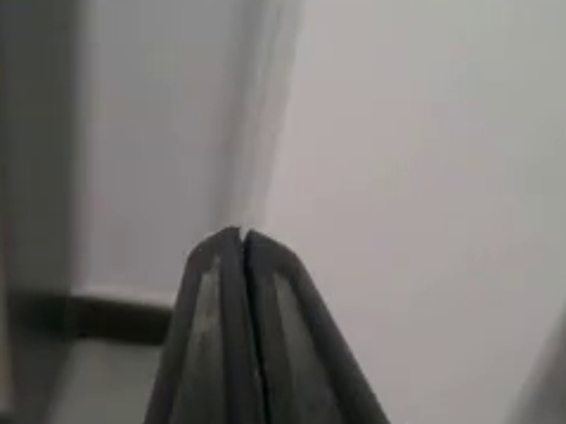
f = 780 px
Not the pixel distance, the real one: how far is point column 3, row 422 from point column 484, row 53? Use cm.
roughly 54.0 cm
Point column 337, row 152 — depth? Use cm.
roughly 55.3 cm
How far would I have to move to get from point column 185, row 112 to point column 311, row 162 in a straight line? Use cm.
roughly 34.0 cm
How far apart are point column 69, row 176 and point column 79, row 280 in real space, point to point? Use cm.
roughly 18.2 cm
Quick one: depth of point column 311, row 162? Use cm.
roughly 55.9 cm
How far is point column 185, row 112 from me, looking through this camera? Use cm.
roughly 86.5 cm
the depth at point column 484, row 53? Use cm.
roughly 51.5 cm
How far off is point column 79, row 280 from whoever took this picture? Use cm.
roughly 98.2 cm
